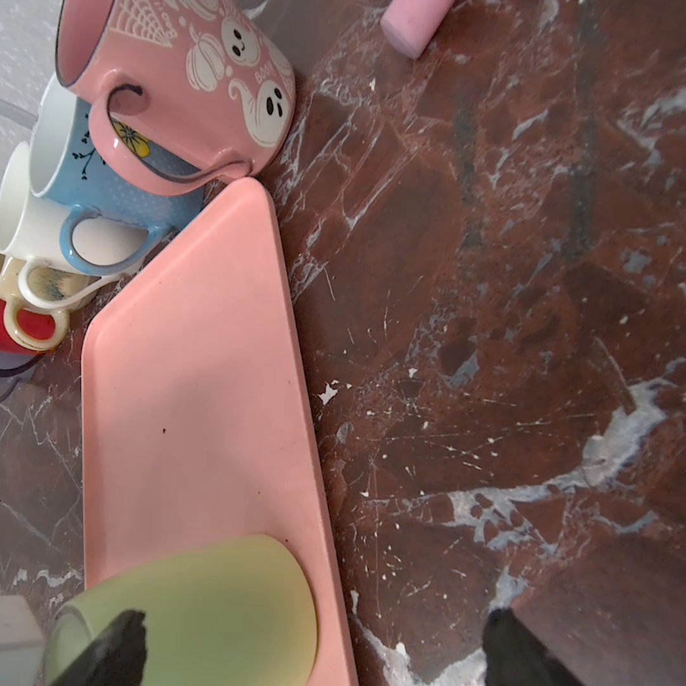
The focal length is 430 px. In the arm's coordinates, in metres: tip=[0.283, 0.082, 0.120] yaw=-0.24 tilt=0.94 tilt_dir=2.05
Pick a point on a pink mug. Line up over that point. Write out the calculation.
Pink mug: pixel (174, 65)
Where the gripper would land: (484, 557)
Error right in the image ≈ -0.108 m
Error up in the image ≈ 0.225 m
Image right, in the arm's axes = (cos(yaw), sin(yaw)) = (cos(-0.24), sin(-0.24)) = (0.971, -0.238)
Image up, in the arm's axes = (-sin(yaw), cos(yaw)) = (0.238, 0.971)
Move = error right · image right + error up · image up = -0.108 · (0.971, -0.238) + 0.225 · (0.238, 0.971) = (-0.051, 0.244) m
New position = tip + move = (0.283, 0.082) + (-0.051, 0.244) = (0.232, 0.326) m
Length of the move = √((-0.051)² + 0.244²) = 0.249 m
Lined up before moving (within 0.02 m)? 0.249 ≥ 0.02, so no
